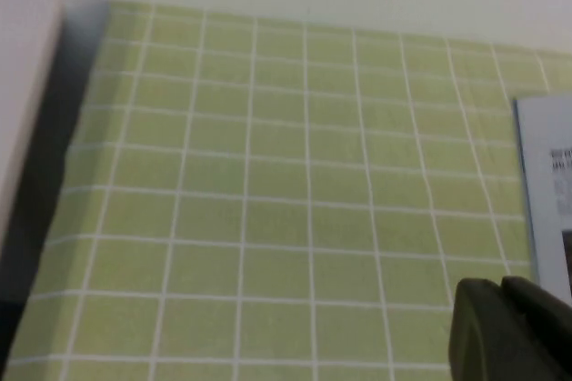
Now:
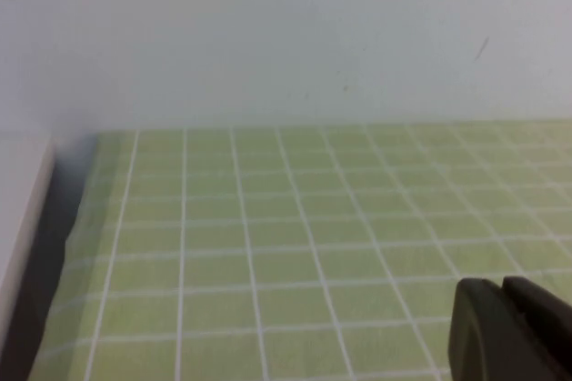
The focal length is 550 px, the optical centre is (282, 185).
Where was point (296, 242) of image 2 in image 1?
[294, 194]
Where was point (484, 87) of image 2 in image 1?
[545, 11]
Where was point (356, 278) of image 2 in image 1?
[343, 249]
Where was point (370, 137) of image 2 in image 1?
[403, 54]
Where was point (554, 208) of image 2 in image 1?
[567, 186]
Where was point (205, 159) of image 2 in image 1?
[219, 61]
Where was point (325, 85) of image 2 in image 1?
out of view
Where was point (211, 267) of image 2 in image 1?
[205, 214]
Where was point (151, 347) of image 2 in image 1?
[136, 304]
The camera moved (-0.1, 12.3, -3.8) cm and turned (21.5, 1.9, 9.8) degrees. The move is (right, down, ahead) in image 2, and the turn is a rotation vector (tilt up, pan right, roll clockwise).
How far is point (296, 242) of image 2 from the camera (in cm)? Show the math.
Same point in image 1: (294, 194)
Lens distortion: small
Without the rotation = (294, 194) rotated by (-21.5, -1.9, -9.8) degrees = (296, 410)
Disparity in y = 410 − 242 = 168 px
Pixels from centre = 410 − 185 = 225 px
Depth = (focal length × move down − pixels from centre × move ahead) / disparity = (550 × 12.3 − 225 × (-3.8)) / 168 = (6765 − (-855)) / 168 = 7620 / 168 = 45.4 cm
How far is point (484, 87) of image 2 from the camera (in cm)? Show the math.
Same point in image 1: (545, 11)
Lens distortion: small
Without the rotation = (545, 11) rotated by (-21.5, -1.9, -9.8) degrees = (495, 186)
Disparity in y = 186 − 87 = 99 px
Pixels from centre = 186 − 185 = 1 px
Depth = (focal length × move down − pixels from centre × move ahead) / disparity = (550 × 12.3 − 1 × (-3.8)) / 99 = (6765 − (-3.8)) / 99 = 6768.8 / 99 = 68.4 cm
